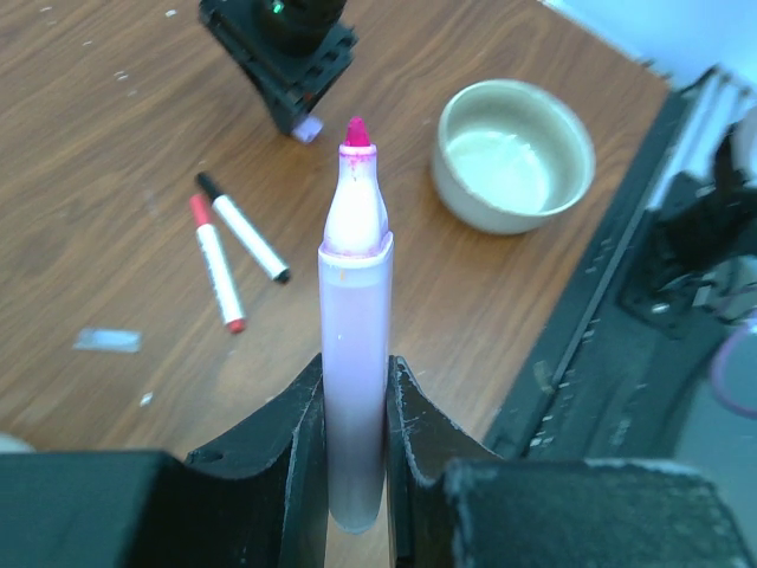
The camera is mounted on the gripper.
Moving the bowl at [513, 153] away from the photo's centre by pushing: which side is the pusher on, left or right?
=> left
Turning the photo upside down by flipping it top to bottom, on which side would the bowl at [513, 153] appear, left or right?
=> right
